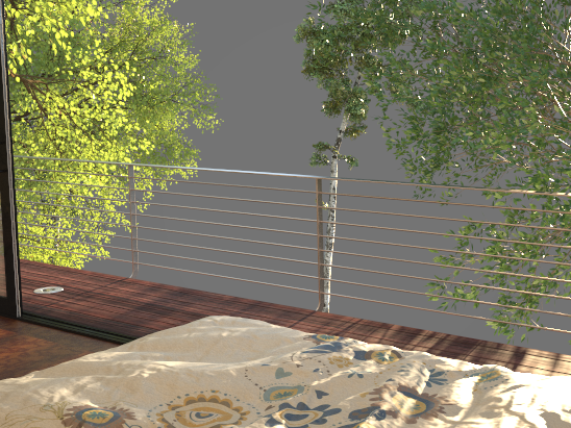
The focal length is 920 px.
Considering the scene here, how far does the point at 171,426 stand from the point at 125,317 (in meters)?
3.35

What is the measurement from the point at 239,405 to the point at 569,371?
227cm

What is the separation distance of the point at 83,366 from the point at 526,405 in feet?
3.83

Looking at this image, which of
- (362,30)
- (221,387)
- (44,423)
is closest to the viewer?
(44,423)

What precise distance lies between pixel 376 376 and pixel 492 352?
2.20 metres

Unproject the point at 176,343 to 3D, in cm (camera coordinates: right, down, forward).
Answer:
(-30, 36, 271)

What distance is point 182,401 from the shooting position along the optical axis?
2249mm

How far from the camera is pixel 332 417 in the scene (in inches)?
82.3

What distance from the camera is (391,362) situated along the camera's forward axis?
2.44 metres

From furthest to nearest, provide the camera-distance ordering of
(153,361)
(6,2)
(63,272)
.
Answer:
(6,2) > (63,272) > (153,361)

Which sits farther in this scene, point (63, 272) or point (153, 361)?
point (63, 272)

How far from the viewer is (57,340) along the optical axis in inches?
198

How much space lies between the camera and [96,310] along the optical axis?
220 inches

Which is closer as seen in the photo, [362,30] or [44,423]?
[44,423]

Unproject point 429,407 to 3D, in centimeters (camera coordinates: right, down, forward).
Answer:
(33, 45, 212)

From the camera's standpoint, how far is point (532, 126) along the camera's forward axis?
683 centimetres

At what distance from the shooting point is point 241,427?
208 centimetres

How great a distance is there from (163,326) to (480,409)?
3.29m

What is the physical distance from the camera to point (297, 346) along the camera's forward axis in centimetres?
261

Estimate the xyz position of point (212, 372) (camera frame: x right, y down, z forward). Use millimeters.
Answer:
(-176, 392, 2367)

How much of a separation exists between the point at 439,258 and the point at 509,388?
22.9 ft

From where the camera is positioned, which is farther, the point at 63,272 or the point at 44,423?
the point at 63,272

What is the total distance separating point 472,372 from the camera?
7.62 ft
